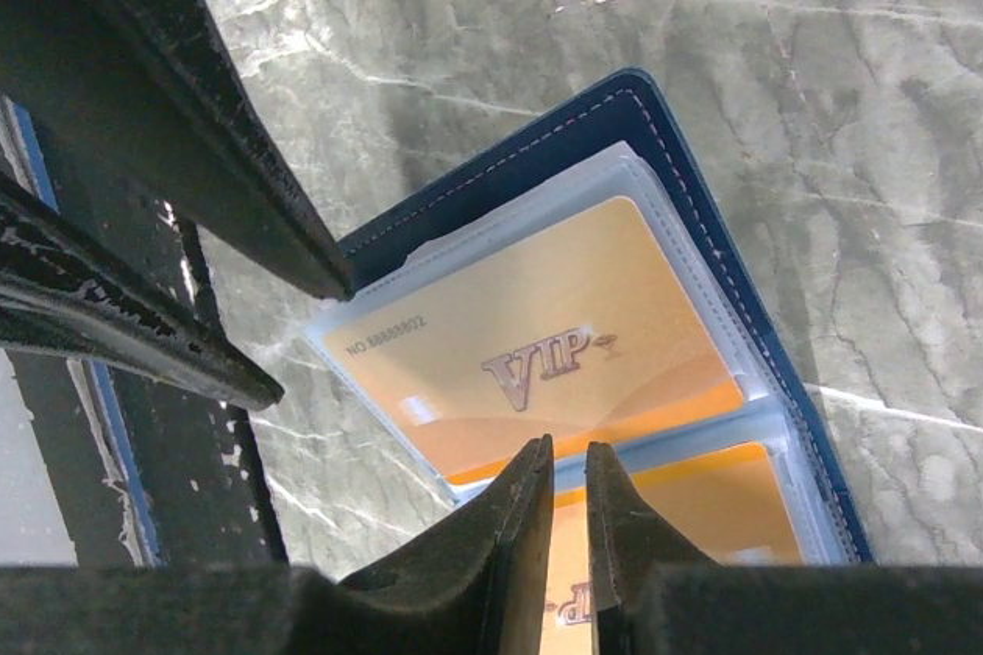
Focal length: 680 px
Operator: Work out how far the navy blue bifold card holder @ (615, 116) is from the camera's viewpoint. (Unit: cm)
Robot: Approximately 12.9 cm.
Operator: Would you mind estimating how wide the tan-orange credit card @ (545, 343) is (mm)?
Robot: 49 mm
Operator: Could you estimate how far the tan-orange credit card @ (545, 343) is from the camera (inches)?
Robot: Estimated at 5.8 in.
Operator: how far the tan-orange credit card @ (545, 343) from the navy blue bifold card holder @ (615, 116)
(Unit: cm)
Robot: My estimate is 4.8 cm.
